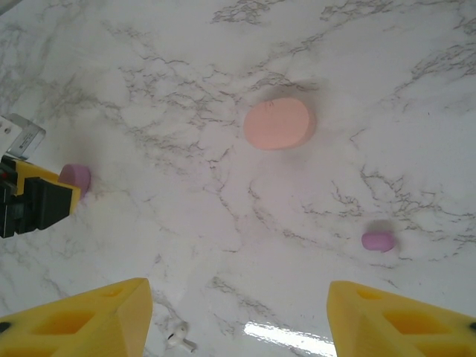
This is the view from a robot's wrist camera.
[request] If the peach case at (279,123) were laid flat and centered on top of the purple earbud at (376,240), would it overhang the edges?
[reply] yes
[request] When carrying the peach case at (279,123) past obstacles, does the arm need more clearance than with the purple earbud at (376,240)?
[reply] yes
[request] If the camera pans right, will the purple earbud at (376,240) drift toward the middle of the frame?
[reply] yes
[request] Swinging the camera right or left: which one points it more at the purple earbud at (376,240)?
[reply] right
